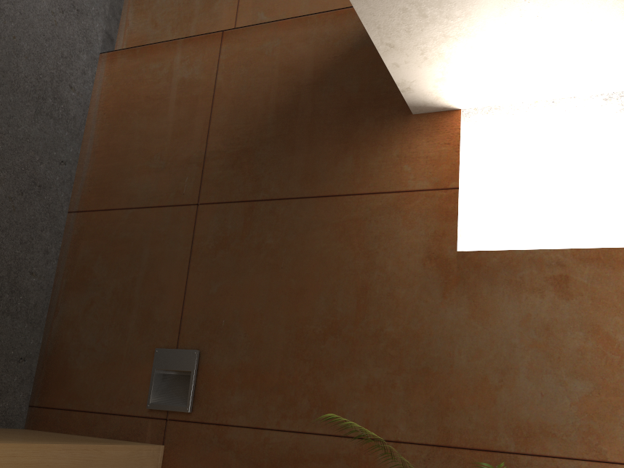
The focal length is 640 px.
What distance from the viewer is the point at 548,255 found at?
2315 mm

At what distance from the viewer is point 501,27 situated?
2.09m

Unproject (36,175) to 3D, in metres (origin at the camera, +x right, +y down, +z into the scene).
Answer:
(-1.34, -0.28, 3.15)

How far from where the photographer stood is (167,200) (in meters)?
3.09

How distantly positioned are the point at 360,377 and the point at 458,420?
40cm

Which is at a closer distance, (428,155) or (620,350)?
(620,350)

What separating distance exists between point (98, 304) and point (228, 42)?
4.71 feet

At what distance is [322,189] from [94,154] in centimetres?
135

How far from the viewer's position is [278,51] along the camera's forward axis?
3.09 m

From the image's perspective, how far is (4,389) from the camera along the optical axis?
2.93 m

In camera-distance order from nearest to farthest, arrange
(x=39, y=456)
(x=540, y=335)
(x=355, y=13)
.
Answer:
(x=39, y=456)
(x=540, y=335)
(x=355, y=13)

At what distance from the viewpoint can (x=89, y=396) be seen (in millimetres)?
2927

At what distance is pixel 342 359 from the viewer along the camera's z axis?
8.22ft

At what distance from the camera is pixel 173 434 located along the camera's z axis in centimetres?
270

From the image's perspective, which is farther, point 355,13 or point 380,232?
point 355,13

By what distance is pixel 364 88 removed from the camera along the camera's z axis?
2838 millimetres

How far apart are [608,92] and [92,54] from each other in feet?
8.54

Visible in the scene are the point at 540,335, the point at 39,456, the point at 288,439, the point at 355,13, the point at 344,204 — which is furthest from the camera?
the point at 355,13

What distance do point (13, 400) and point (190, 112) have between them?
1.59 m

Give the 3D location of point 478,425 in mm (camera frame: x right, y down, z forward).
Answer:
(581, 668, 2235)

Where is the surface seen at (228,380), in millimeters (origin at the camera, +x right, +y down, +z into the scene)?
(-349, 609, 2673)

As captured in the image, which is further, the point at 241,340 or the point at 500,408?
the point at 241,340

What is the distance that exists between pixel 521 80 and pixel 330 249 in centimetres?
98
